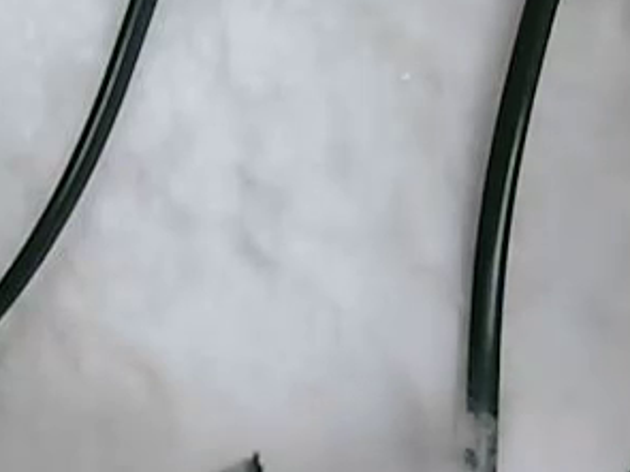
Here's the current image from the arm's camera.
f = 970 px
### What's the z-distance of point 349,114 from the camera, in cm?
15.7cm

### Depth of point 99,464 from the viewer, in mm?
159mm

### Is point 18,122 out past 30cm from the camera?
no

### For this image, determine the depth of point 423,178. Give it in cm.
15.3cm

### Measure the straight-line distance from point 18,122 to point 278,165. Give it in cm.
4.7cm

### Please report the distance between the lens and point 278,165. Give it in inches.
6.2in

